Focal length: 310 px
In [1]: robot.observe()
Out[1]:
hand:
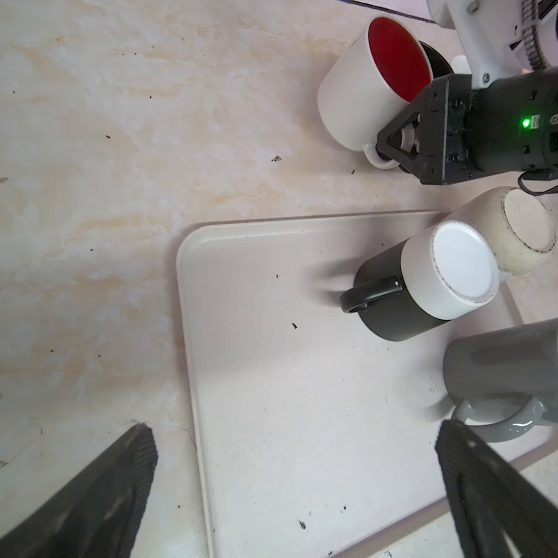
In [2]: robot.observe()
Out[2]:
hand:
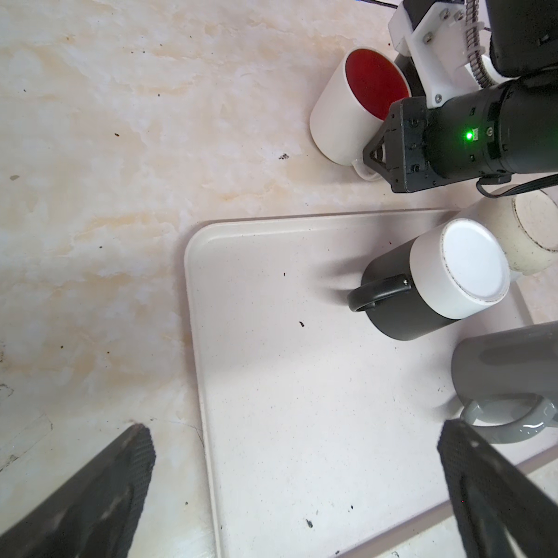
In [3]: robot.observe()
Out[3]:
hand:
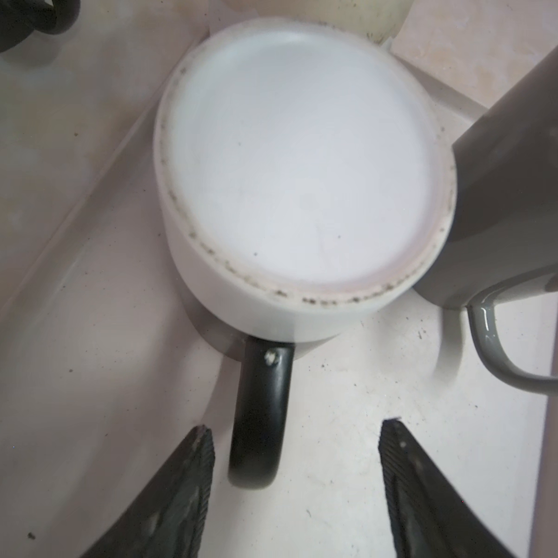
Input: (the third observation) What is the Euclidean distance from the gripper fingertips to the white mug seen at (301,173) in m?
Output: 0.074 metres
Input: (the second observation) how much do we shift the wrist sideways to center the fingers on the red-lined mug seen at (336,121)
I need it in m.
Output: right 0.048 metres
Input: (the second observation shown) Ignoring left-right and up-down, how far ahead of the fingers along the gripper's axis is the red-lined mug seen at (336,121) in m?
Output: 0.291 metres
